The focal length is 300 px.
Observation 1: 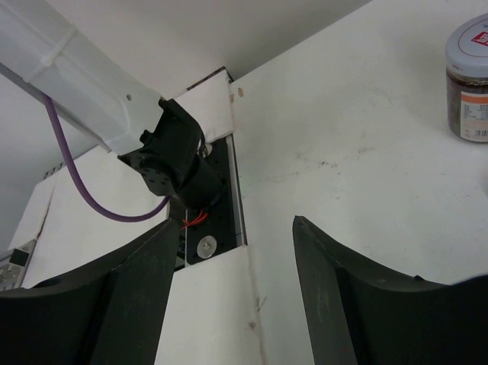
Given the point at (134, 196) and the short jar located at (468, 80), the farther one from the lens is the point at (134, 196).
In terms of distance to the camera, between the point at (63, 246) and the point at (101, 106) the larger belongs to the point at (63, 246).
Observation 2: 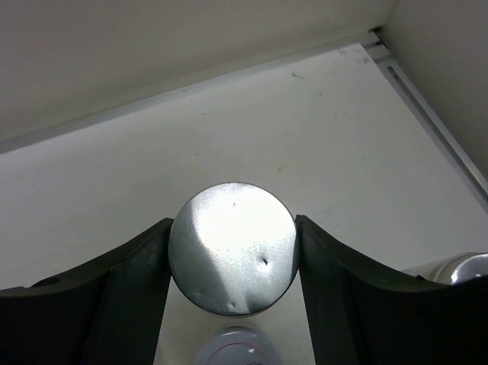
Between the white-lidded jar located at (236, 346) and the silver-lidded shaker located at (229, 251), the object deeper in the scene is the white-lidded jar.
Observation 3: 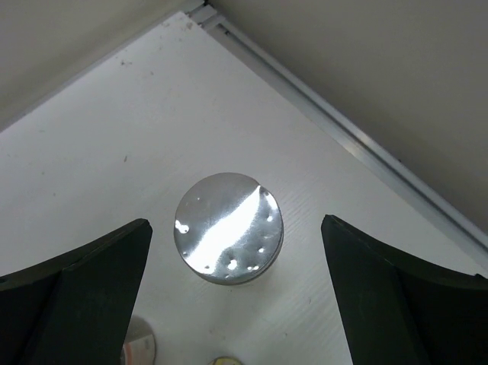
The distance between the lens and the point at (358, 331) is 103 mm.
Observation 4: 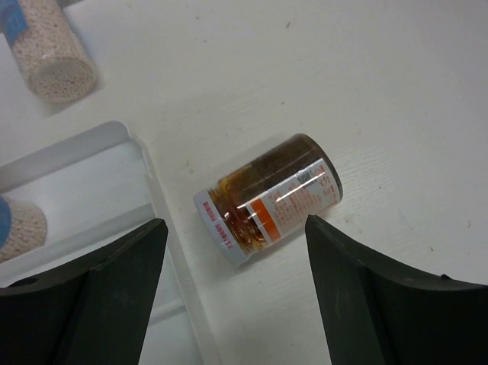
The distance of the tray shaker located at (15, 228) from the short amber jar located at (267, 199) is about 197 mm.
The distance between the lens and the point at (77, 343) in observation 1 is 62 mm.
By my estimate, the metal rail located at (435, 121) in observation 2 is 378 mm from the camera.
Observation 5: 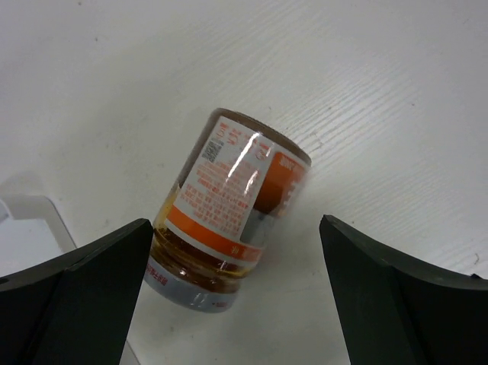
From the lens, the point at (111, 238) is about 113 mm away.
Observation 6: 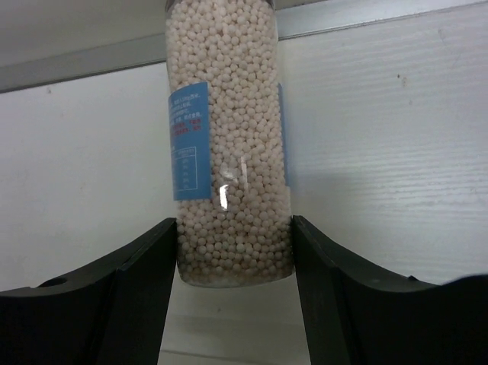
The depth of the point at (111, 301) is 72 mm.
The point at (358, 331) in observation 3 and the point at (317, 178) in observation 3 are 227 mm apart.
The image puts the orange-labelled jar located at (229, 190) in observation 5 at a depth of 140 mm.
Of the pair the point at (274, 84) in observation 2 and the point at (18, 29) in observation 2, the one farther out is the point at (274, 84) in observation 2.
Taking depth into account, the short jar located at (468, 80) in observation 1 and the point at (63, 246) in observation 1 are 655 mm apart.
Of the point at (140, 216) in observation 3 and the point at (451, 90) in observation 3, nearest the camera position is the point at (451, 90) in observation 3.
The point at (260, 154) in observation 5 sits 140 mm from the camera.
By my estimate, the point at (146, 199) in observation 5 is 208 mm from the camera.
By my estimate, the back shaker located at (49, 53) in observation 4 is 255 mm from the camera.
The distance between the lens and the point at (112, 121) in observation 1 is 283 mm.
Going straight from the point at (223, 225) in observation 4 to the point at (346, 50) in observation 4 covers 217 mm.
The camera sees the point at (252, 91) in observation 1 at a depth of 519 mm.
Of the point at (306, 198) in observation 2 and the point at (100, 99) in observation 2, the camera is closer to the point at (306, 198) in observation 2.
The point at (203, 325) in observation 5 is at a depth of 199 mm.
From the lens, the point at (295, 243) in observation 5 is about 192 mm away.
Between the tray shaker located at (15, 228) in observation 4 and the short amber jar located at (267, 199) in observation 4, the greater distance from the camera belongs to the tray shaker.
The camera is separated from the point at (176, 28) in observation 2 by 327 mm.
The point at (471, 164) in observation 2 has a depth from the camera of 353 mm.
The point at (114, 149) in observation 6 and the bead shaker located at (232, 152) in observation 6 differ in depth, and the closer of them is the bead shaker located at (232, 152) in observation 6.
